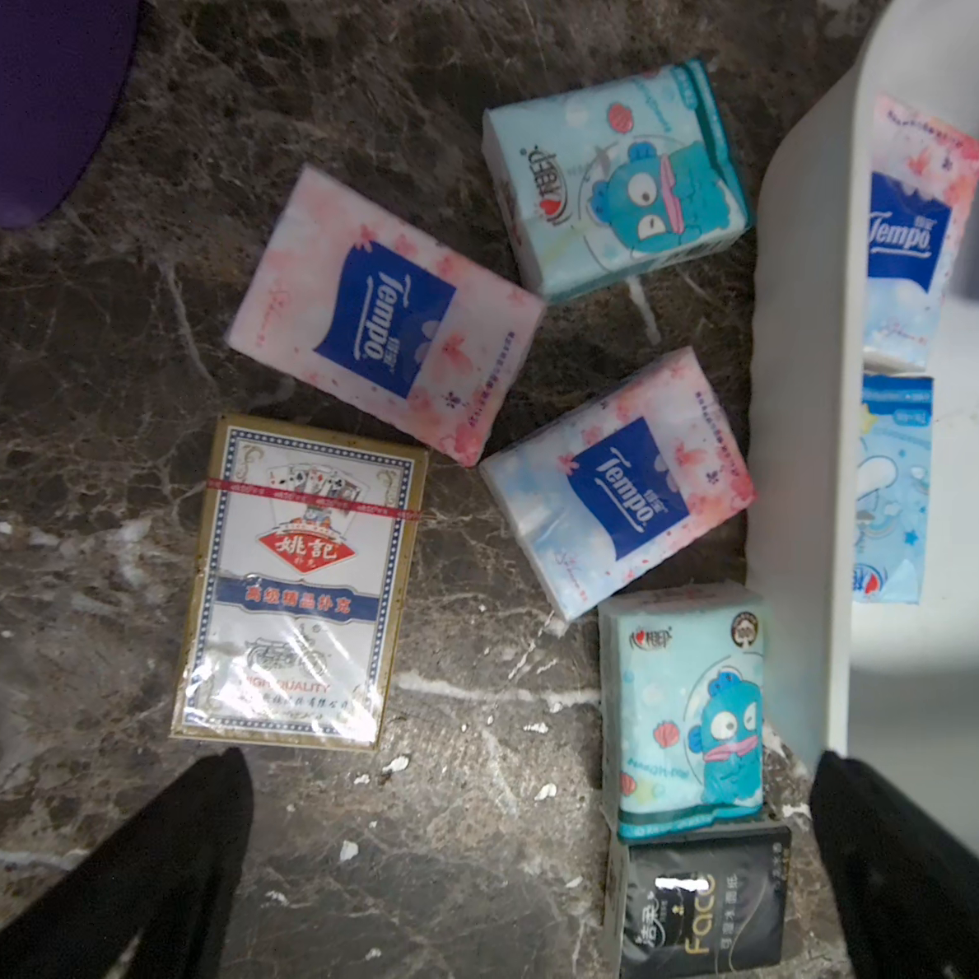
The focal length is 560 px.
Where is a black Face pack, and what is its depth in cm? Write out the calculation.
Pixel: (705, 897)
Endpoints: (609, 916), (788, 890)
Size in the image = √((788 - 609)² + (916 - 890)²) = 181 px
Real size ≈ 6.5 cm
Distance from the camera = focal length · real size / size in the image = 560 · 6.5 / 181 = 20.1 cm
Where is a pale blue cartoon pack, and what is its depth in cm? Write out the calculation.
Pixel: (892, 486)
Endpoints: (888, 603), (898, 376)
Size in the image = √((898 - 888)² + (603 - 376)²) = 227 px
Real size ≈ 7.1 cm
Distance from the camera = focal length · real size / size in the image = 560 · 7.1 / 227 = 17.5 cm
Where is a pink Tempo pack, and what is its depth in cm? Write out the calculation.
Pixel: (387, 313)
Endpoints: (346, 401), (429, 237)
Size in the image = √((429 - 346)² + (401 - 237)²) = 184 px
Real size ≈ 4.8 cm
Distance from the camera = focal length · real size / size in the image = 560 · 4.8 / 184 = 14.6 cm
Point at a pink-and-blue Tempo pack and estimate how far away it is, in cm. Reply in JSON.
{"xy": [619, 491], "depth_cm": 16.8}
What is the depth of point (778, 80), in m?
0.203
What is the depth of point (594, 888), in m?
0.206
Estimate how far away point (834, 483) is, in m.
0.144
